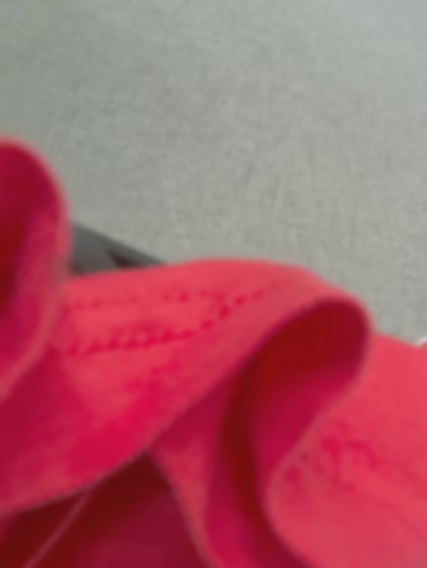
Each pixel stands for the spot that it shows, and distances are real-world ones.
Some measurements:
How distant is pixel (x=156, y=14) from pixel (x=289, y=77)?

8.6 centimeters

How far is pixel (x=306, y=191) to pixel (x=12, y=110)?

13.1 centimeters

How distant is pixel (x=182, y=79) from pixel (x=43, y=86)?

6.9 centimeters

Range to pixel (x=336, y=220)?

27.4 centimeters

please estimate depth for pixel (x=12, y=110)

27.9 centimeters

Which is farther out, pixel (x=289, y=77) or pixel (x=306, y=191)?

pixel (x=289, y=77)

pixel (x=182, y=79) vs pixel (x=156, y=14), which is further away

pixel (x=156, y=14)

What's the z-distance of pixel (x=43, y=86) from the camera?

29.7 centimeters

